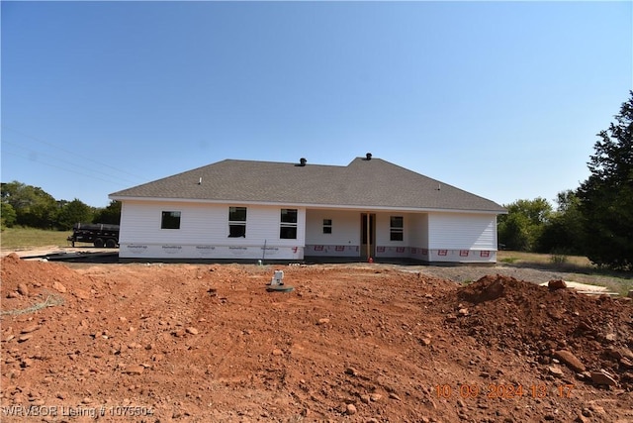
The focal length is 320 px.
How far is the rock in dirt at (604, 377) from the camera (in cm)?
409.0
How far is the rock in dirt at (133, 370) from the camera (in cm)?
405.5
